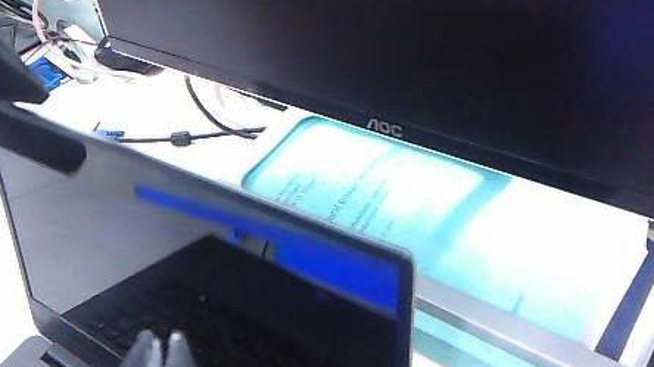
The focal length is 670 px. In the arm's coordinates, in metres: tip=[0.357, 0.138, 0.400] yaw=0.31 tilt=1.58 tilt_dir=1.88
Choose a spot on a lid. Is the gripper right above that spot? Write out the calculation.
Lid: at (237, 280)
Where the gripper would land: below the image
Error right in the image ≈ -0.024 m
Error up in the image ≈ 0.186 m
Image right, in the arm's axes = (cos(yaw), sin(yaw)) = (cos(0.31), sin(0.31)) = (0.952, 0.305)
Image up, in the arm's axes = (-sin(yaw), cos(yaw)) = (-0.305, 0.952)
Move = error right · image right + error up · image up = -0.024 · (0.952, 0.305) + 0.186 · (-0.305, 0.952) = (-0.080, 0.170) m
Target = tip + move = (0.357, 0.138) + (-0.080, 0.170) = (0.277, 0.308) m
Length of the move = √((-0.080)² + 0.170²) = 0.188 m
Lined up (within 0.02 m)? 0.188 ≥ 0.02, so no
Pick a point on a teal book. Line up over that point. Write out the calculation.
Teal book: at (385, 192)
Where the gripper would land: below the image
Error right in the image ≈ 0.071 m
Error up in the image ≈ 0.314 m
Image right, in the arm's axes = (cos(yaw), sin(yaw)) = (cos(0.31), sin(0.31)) = (0.952, 0.305)
Image up, in the arm's axes = (-sin(yaw), cos(yaw)) = (-0.305, 0.952)
Move = error right · image right + error up · image up = 0.071 · (0.952, 0.305) + 0.314 · (-0.305, 0.952) = (-0.028, 0.321) m
Target = tip + move = (0.357, 0.138) + (-0.028, 0.321) = (0.329, 0.459) m
Length of the move = √((-0.028)² + 0.321²) = 0.322 m
Lined up before the move (within 0.02 m)? 0.322 ≥ 0.02, so no
